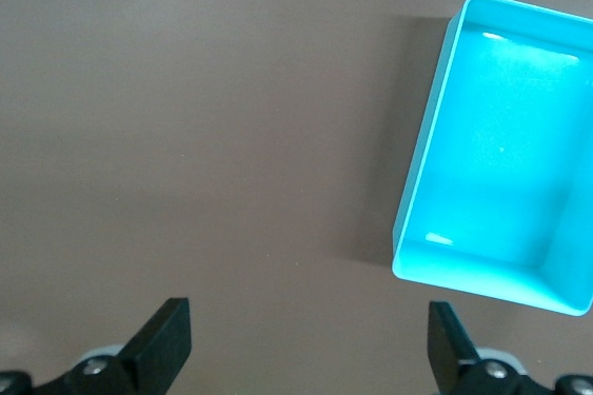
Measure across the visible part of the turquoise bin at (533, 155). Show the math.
Physical size ≈ 32.1 cm
Opposite edges: (498, 298), (573, 16)
Apparent size = √((573 - 498)² + (298 - 16)²) = 292 px
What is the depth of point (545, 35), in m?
0.485
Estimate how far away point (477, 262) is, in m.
0.558
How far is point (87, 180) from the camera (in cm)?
56.0
